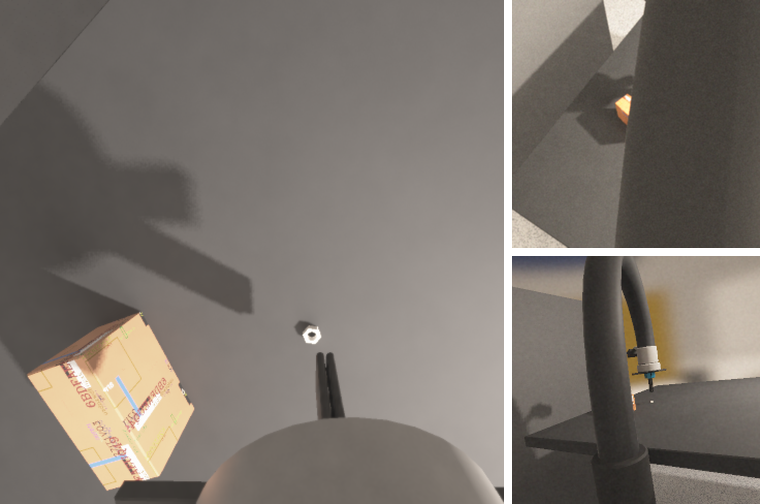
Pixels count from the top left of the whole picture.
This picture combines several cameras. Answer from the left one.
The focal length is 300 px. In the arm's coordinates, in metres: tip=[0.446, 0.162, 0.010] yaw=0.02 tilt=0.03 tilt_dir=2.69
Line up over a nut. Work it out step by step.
Nut: pixel (311, 339)
Going straight down, the gripper lands at: (321, 335)
Gap right in the picture ~ -0.007 m
Gap up in the picture ~ -0.001 m
Picture right, in the arm's axes = (cos(yaw), sin(yaw)) = (cos(0.02), sin(0.02)) = (1.000, 0.020)
Picture up, in the arm's axes = (-sin(yaw), cos(yaw)) = (-0.020, 1.000)
Move = gap right * picture right + gap up * picture up = -0.007 * (1.000, 0.020) + (-0.001) * (-0.020, 1.000) = (-0.007, -0.001) m
Target = tip + move = (0.446, 0.162) + (-0.007, -0.001) = (0.439, 0.161) m
Distance to move = sqrt((-0.007)**2 + (-0.001)**2) = 0.007 m
Lined up before moving (within 0.02 m)? 0.007 < 0.02, so yes
